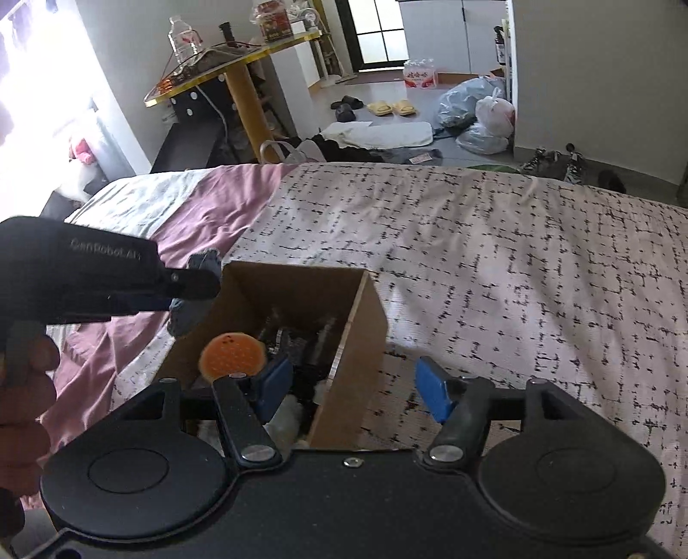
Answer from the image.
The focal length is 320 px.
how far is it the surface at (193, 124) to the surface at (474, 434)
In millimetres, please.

1470 mm

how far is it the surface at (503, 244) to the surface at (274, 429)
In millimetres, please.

321 mm

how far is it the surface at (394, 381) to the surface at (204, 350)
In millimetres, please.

169 mm

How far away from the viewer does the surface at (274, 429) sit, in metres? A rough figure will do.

0.20 m

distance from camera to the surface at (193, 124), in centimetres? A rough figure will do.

113 cm

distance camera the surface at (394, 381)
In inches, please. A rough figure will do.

11 in

